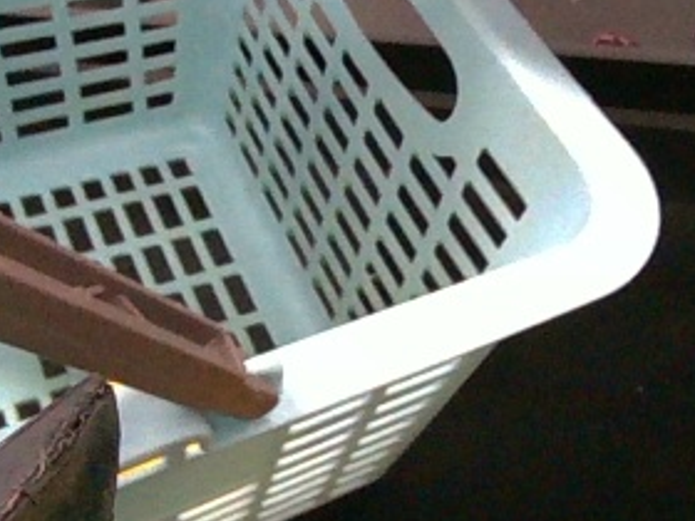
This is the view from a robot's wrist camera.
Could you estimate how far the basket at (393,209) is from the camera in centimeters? I'd estimate 38.4 cm.
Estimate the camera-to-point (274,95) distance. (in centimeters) Estimated at 45.7 cm.
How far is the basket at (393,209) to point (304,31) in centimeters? My estimate is 9.0 cm.
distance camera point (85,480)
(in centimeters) Maybe 9.4 cm.
